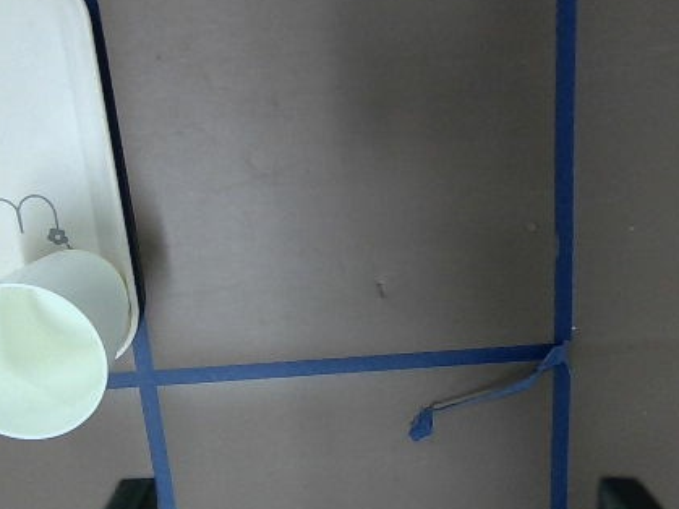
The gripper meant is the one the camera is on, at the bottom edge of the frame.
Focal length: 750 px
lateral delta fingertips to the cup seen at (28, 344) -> Roughly 17.6 centimeters to the left.
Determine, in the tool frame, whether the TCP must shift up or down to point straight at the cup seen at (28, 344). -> Move down.
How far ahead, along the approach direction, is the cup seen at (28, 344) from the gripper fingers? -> 24.5 centimeters along the approach axis.
